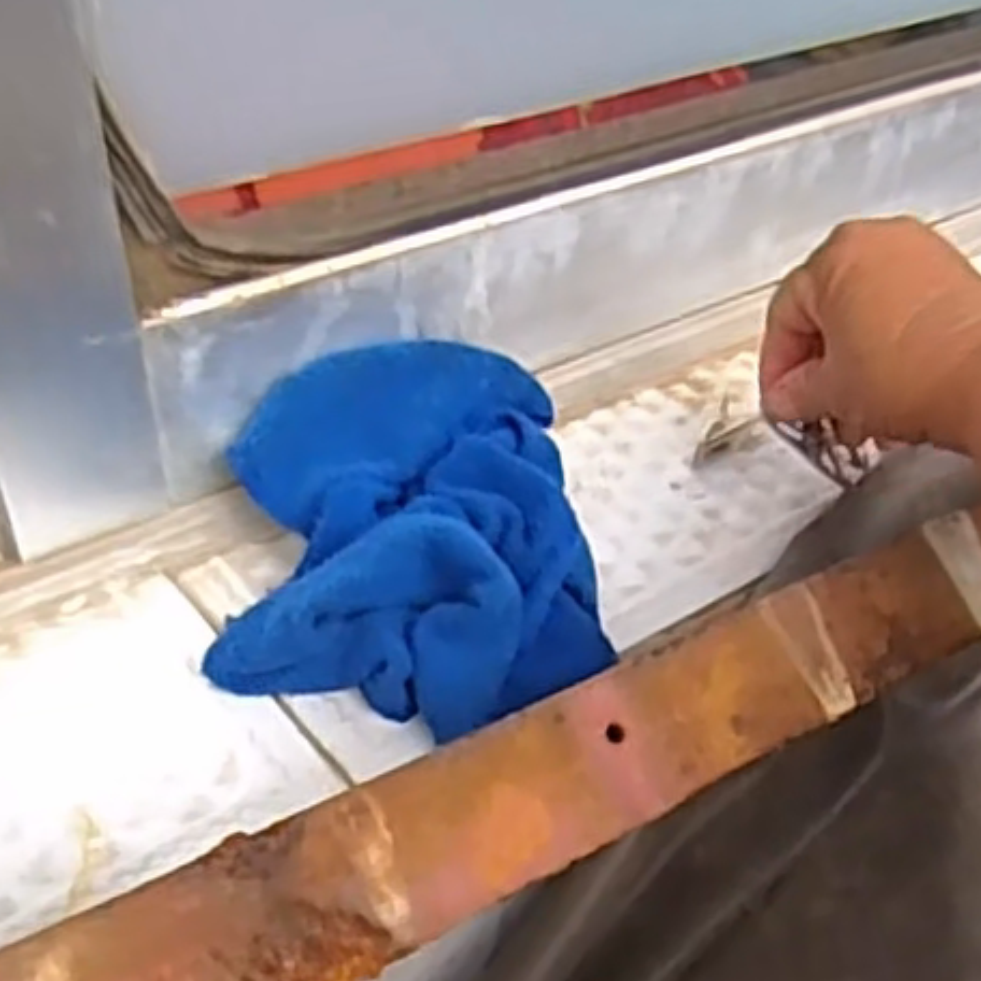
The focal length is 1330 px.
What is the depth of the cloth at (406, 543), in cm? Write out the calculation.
Opposite edges: (205, 651), (615, 651)
True size ≈ 12.1 cm
Apparent size = 615 - 205 = 410 px
Distance from the camera = focal length * true size / apparent size = 1330 * 12.1 / 410 = 39.3 cm
